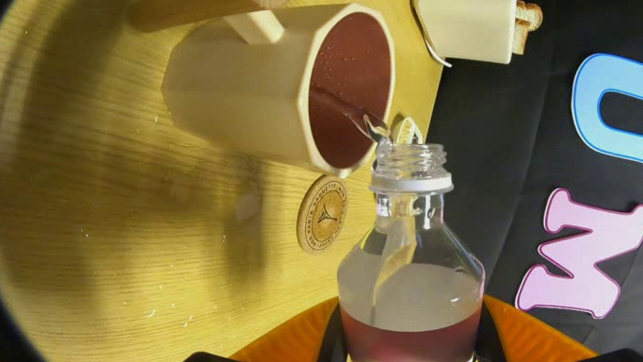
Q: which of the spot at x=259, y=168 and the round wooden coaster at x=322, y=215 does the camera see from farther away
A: round wooden coaster at x=322, y=215
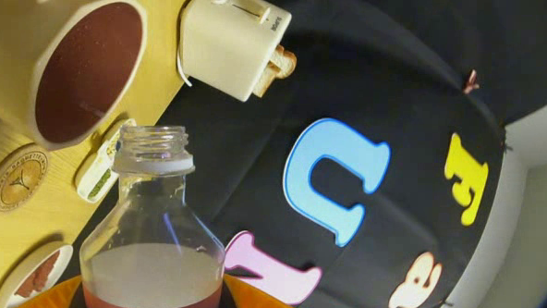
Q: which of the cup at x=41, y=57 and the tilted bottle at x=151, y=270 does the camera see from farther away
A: tilted bottle
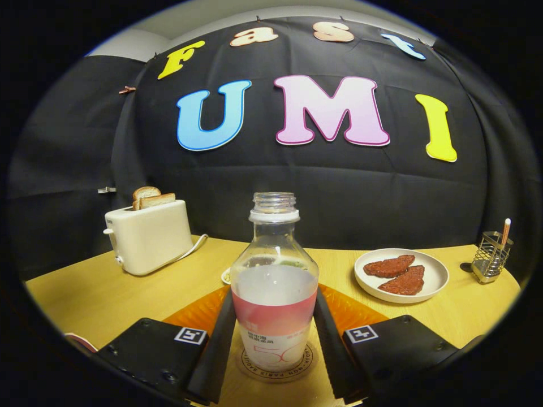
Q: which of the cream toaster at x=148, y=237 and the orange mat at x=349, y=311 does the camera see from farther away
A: cream toaster
